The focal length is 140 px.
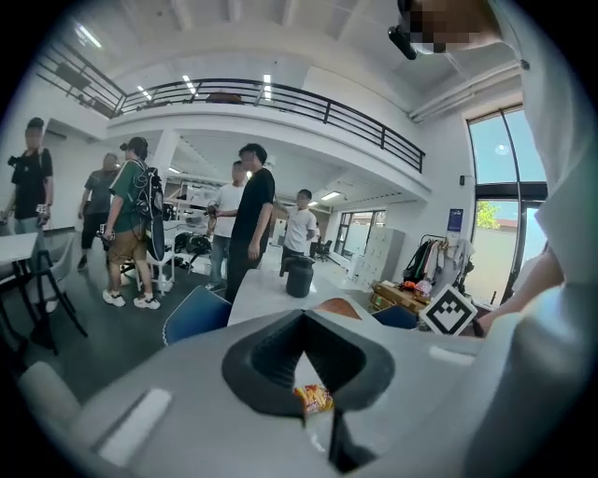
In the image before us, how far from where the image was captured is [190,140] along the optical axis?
2439 millimetres

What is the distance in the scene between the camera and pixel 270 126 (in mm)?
1802

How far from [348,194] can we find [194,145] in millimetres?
4766

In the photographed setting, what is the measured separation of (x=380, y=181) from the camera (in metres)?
2.419

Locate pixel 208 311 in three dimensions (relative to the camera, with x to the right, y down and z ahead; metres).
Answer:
(-0.338, 0.260, 0.440)

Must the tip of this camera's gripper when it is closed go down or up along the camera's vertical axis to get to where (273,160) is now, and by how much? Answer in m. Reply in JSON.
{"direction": "up", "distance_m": 1.385}

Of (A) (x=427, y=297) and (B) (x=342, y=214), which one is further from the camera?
(B) (x=342, y=214)

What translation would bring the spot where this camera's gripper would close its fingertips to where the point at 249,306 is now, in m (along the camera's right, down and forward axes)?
(-0.226, 0.231, 0.453)

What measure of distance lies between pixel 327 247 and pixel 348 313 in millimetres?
5300

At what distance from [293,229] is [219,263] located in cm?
107.4

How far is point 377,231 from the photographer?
137.30 inches

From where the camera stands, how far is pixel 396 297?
174.1 centimetres

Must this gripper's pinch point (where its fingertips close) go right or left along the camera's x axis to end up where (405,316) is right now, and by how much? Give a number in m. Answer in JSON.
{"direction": "right", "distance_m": 0.536}

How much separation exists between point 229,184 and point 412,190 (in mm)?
3297

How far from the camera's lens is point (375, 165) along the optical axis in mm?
2150

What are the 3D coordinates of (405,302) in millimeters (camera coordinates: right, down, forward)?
(1441, 850, 1596)

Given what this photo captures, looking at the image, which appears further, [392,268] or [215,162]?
[215,162]

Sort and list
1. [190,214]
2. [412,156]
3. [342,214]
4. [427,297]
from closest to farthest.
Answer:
[427,297], [190,214], [412,156], [342,214]

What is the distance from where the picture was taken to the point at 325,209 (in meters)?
5.646

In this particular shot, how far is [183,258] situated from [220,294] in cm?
149.2

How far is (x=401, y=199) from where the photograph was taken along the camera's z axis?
3154 mm

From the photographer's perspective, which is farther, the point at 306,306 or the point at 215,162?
the point at 215,162

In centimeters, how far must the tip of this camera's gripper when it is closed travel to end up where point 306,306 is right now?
62.0

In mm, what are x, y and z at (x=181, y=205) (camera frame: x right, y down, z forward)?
(-1972, -593, 1916)

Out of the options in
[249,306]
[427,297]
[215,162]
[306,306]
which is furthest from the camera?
[215,162]

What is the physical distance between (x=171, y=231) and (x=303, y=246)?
69.38 inches

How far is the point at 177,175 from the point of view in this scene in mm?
1781
